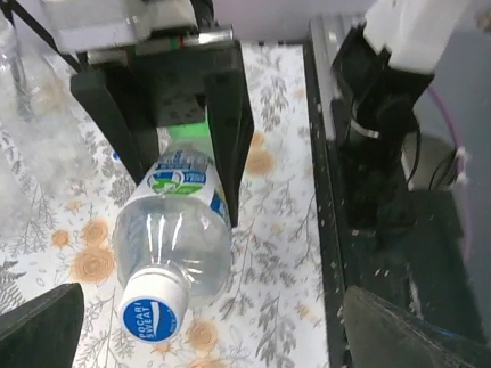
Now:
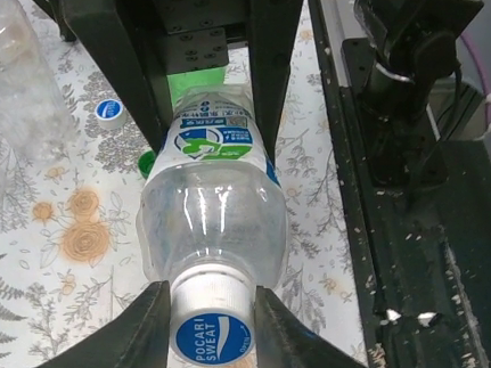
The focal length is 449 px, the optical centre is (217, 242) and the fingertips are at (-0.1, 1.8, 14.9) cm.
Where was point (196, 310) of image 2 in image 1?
[136, 296]
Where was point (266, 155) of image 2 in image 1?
[218, 194]
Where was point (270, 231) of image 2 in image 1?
[209, 250]
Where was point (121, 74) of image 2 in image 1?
[112, 130]
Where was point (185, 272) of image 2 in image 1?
[137, 273]
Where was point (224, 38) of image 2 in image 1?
[197, 103]
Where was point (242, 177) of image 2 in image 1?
[189, 208]
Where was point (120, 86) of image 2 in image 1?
[112, 138]
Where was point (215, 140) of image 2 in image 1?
[178, 180]
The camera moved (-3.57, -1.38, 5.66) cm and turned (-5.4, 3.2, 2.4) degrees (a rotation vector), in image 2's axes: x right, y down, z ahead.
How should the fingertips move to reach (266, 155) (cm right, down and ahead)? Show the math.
Same point in image 1: (218, 194)
Lens distortion: small
With the camera's turn undone = (218, 194) rotated by (5.4, -3.2, -2.4) degrees = (190, 151)
Parallax in x = 190 - 266 = -76 px
Pixels from centre = 190 - 217 = -27 px
Depth = (focal length × move right - pixels from centre × move ahead) / parallax = (449 × (-3.57) - (-27) × 5.66) / (-76) = (-1602.93 - (-152.82)) / (-76) = -1450.11 / (-76) = 19.1 cm
Right of the camera = (x - centre x) × depth / focal length = (266 - 217) × 19.1 / 449 = 2.1 cm
Down from the camera = (y - centre y) × depth / focal length = (155 - 242) × 19.1 / 449 = -3.7 cm
Offset = (right, down, depth) - fingertips = (2.1, -3.7, 19.1) - (-0.1, 1.8, 14.9) = (2.2, -5.5, 4.2) cm
Between the fingers? no
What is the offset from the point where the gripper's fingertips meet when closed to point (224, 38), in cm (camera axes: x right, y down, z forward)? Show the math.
Same point in image 1: (197, 103)
Lens distortion: small
With the camera's turn undone = (197, 103) rotated by (5.4, -3.2, -2.4) degrees = (164, 56)
Parallax in x = 164 - 224 = -60 px
Pixels from centre = 164 - 217 = -53 px
Depth = (focal length × move right - pixels from centre × move ahead) / parallax = (449 × (-3.57) - (-53) × 5.66) / (-60) = (-1602.93 - (-299.98)) / (-60) = -1302.95 / (-60) = 21.7 cm
Right of the camera ≈ 0.4 cm
Down from the camera ≈ -10.0 cm
Offset = (right, down, depth) - fingertips = (0.4, -10.0, 21.7) - (-0.1, 1.8, 14.9) = (0.5, -11.8, 6.8) cm
Between the fingers? no
